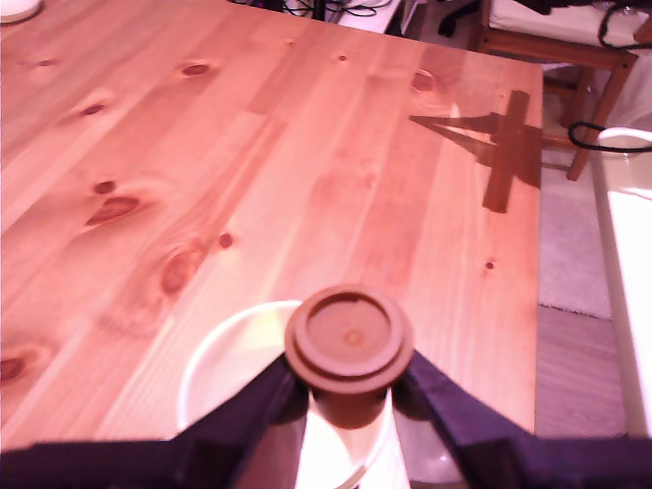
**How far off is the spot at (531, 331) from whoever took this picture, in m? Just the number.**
0.301

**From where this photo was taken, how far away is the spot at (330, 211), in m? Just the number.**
0.356

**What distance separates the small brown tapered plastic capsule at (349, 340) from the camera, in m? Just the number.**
0.105

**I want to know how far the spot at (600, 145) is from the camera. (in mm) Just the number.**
415

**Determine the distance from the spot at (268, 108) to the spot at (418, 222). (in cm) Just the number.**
18.5

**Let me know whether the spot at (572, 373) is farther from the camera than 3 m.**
No.

